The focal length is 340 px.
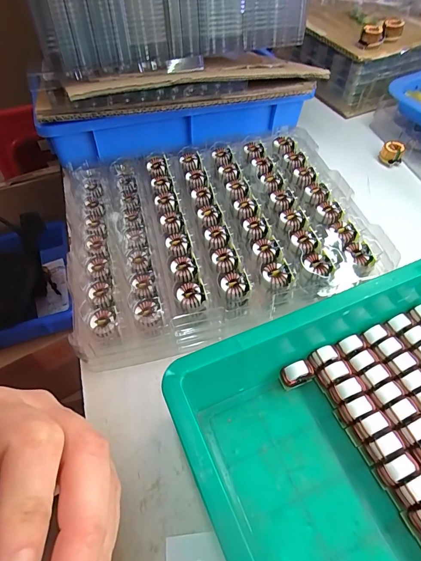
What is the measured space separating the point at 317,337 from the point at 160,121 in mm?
333

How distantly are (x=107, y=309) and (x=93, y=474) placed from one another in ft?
0.702

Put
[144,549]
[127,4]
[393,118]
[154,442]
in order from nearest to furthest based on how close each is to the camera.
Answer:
[144,549], [154,442], [127,4], [393,118]

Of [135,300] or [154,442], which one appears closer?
[154,442]

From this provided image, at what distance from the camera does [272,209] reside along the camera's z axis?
370 millimetres

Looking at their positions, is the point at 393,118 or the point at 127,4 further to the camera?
the point at 393,118

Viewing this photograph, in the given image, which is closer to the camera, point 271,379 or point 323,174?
point 271,379

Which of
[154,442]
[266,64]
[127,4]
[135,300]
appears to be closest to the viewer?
[154,442]

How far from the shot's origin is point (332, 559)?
9.05 inches

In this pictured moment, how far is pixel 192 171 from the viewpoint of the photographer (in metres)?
0.414

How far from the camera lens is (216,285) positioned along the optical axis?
31.7cm

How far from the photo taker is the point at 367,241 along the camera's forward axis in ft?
1.094

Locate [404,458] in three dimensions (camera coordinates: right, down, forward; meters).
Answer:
(0.135, 0.124, 0.239)

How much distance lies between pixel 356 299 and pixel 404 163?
325 mm

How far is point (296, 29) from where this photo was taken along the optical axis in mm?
431

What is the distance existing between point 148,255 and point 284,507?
0.805ft

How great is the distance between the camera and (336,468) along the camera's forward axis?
0.855 ft

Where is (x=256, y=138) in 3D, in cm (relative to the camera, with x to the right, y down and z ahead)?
(5.9, -18.4, 44.7)

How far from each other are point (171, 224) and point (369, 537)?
0.306m

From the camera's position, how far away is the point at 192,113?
443 mm

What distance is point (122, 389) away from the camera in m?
0.307

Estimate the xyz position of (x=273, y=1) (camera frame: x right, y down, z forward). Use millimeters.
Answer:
(76, -334, 413)

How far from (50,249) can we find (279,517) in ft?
2.392
